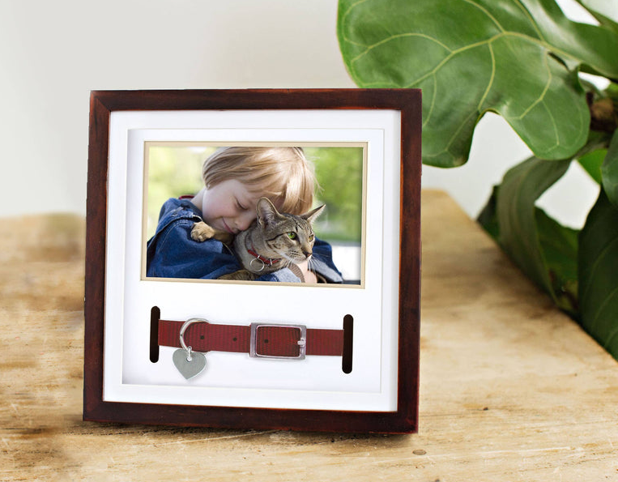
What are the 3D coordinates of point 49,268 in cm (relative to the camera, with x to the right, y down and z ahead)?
(-42, 4, 75)

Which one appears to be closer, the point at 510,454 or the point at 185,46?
the point at 510,454

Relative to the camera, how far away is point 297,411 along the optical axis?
16.6 inches

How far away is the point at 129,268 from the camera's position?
0.44 m

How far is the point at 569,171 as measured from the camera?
1.08 meters

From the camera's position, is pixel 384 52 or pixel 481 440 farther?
pixel 384 52

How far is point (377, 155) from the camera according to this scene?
1.39ft

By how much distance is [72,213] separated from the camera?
954mm

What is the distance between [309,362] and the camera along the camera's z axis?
426 millimetres

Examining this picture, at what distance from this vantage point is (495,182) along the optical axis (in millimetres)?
1067

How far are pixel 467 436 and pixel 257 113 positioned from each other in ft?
1.17

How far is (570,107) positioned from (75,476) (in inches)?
24.5

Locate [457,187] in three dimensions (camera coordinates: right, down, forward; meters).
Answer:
(0.35, -0.13, 1.09)

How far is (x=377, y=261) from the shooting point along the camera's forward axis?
16.7 inches

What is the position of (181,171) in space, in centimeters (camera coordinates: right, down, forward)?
(-12, -6, 43)

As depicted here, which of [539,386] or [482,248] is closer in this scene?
[539,386]

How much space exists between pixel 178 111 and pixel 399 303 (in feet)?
0.89

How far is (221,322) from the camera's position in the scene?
43 cm

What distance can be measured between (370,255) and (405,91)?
0.15 m

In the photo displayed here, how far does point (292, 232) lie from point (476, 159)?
2.48 feet

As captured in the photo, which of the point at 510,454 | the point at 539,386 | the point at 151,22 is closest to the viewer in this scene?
the point at 510,454

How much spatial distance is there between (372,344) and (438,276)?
0.40 meters

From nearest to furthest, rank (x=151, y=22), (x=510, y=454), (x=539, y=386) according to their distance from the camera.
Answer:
(x=510, y=454) → (x=539, y=386) → (x=151, y=22)
